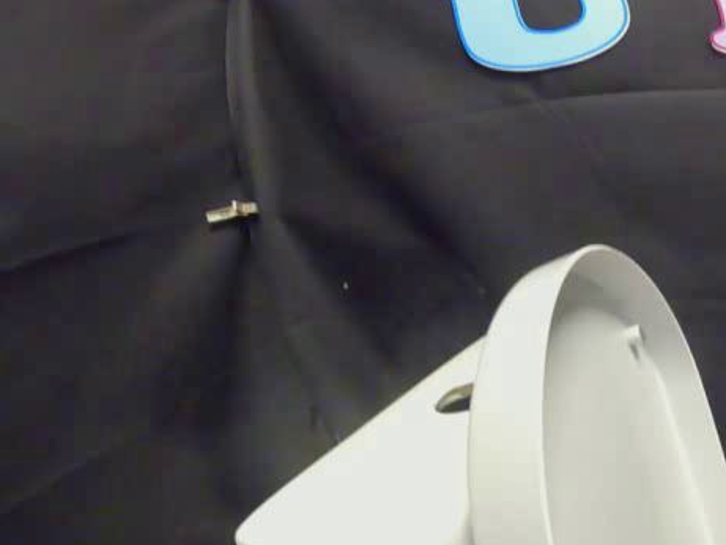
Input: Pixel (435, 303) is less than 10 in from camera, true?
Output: Nope
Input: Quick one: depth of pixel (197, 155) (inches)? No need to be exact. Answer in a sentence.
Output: Pixel (197, 155) lies at roughly 38 in from the camera.
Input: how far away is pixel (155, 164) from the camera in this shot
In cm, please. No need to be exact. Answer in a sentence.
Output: The range from the camera to pixel (155, 164) is 92 cm.
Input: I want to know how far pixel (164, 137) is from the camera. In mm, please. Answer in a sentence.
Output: Measured from the camera, pixel (164, 137) is 931 mm away.
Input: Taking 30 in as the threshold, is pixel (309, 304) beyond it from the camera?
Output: Yep
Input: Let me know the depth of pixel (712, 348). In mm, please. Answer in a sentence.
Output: From the lens, pixel (712, 348) is about 637 mm away.
